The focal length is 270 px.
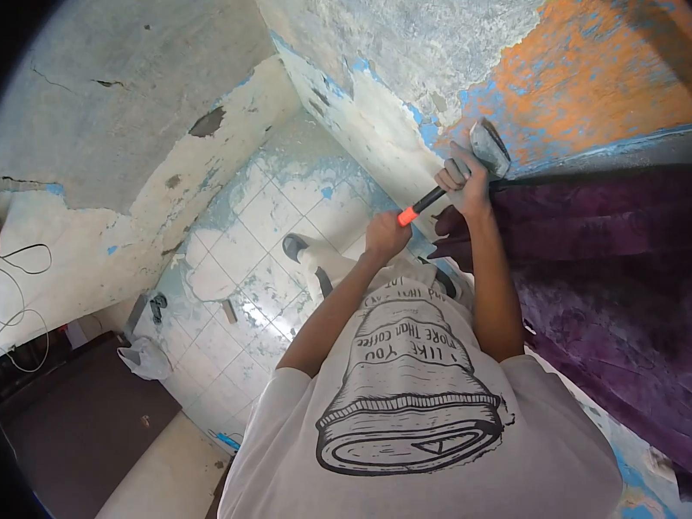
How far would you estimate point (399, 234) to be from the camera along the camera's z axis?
0.512m

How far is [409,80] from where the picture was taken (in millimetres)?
398

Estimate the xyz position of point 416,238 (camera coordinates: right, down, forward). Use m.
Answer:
(0.398, -0.123, 1.474)

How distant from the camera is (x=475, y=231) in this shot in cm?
40.5

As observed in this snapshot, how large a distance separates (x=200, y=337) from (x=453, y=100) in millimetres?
1894

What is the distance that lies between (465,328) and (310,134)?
1395mm

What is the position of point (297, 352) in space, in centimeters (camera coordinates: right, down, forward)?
(-8.1, 14.9, 40.8)

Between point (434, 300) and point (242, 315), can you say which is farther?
point (242, 315)

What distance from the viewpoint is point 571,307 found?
432 mm

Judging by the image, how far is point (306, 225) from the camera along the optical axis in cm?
154.0

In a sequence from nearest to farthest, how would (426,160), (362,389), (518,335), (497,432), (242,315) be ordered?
1. (497,432)
2. (362,389)
3. (518,335)
4. (426,160)
5. (242,315)

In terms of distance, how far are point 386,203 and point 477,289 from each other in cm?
115.2

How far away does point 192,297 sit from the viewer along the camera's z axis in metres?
1.583

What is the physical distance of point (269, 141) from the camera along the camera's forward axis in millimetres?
1444

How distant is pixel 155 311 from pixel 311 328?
1.821 meters

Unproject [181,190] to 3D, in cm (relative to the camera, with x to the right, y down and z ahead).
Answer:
(-84.4, -35.1, 113.6)

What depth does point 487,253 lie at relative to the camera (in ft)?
1.279

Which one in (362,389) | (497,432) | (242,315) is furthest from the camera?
(242,315)

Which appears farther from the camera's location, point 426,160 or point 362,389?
point 426,160

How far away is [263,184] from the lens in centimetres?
147.5

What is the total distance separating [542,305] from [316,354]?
21.65 inches

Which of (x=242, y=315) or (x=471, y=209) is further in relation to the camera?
(x=242, y=315)

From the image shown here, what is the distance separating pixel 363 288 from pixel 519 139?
1.178 feet
